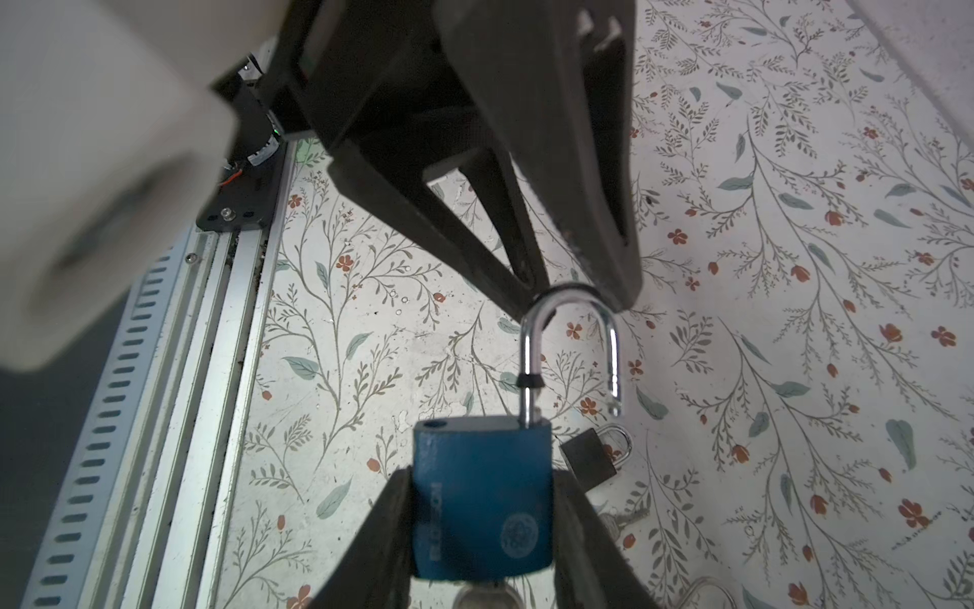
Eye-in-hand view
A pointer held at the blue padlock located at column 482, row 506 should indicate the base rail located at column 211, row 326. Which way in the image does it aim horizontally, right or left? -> left
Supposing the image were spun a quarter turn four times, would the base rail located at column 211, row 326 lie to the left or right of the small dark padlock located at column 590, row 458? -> left
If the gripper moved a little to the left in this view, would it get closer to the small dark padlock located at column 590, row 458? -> no
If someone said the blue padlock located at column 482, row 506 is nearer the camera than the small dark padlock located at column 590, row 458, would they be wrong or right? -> right
